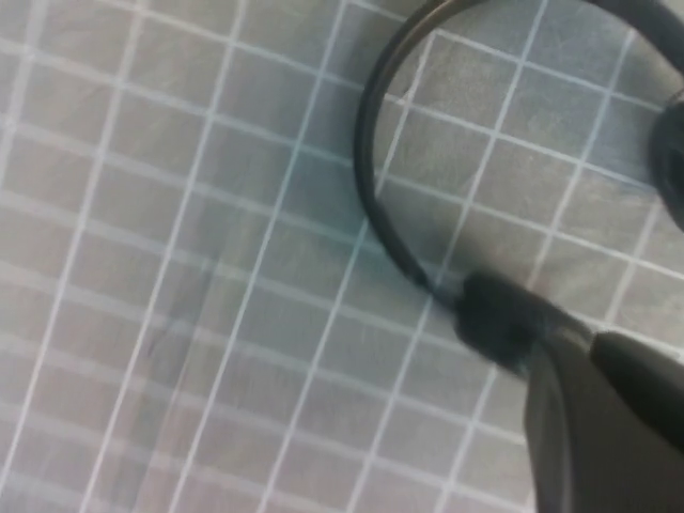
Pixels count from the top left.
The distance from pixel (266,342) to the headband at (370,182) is 4 inches.
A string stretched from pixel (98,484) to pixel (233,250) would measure 6 inches.
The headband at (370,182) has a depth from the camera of 15 inches.
